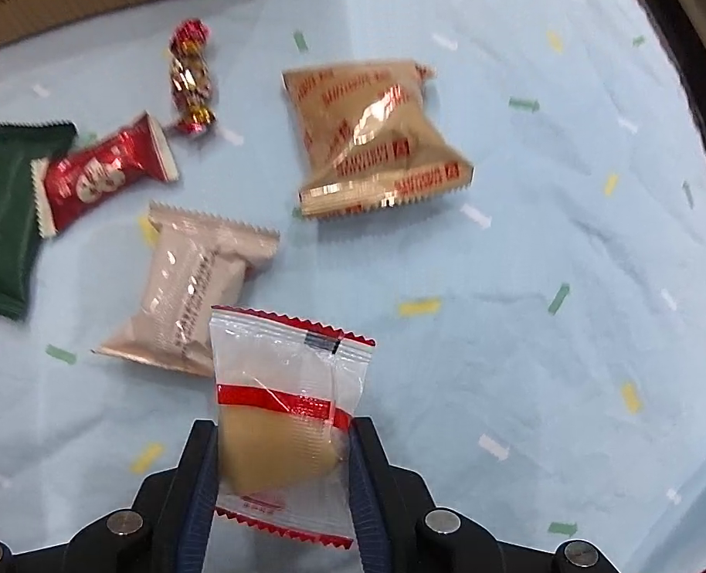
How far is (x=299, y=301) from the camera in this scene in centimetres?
19.0

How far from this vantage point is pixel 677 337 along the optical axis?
20.3 centimetres

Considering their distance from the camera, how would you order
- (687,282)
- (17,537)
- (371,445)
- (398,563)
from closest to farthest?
(398,563)
(371,445)
(17,537)
(687,282)

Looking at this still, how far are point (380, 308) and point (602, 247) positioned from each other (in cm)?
11.6

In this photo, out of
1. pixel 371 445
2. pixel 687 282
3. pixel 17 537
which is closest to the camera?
pixel 371 445

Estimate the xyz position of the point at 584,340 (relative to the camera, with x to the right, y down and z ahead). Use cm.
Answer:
(10.6, 2.3, 19.8)

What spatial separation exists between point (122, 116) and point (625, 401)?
275 mm

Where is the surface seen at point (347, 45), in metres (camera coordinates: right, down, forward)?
(0.001, -0.122, 0.221)

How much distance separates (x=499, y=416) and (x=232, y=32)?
0.22m

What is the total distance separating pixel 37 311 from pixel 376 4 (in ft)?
0.77

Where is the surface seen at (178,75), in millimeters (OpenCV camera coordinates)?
(-77, -99, 194)

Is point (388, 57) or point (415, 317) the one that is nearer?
point (415, 317)

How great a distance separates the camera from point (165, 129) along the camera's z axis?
0.663ft

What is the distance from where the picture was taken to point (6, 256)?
17.4 cm

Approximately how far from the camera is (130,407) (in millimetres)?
173

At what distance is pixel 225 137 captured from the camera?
203 millimetres

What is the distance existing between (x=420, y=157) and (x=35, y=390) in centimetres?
19.0

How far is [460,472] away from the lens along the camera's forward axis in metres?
0.18

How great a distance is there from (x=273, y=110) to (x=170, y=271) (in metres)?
0.09

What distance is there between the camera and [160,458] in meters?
0.17

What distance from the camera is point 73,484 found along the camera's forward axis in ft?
0.53

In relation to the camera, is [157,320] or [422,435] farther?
[422,435]

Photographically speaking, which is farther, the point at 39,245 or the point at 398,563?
the point at 39,245
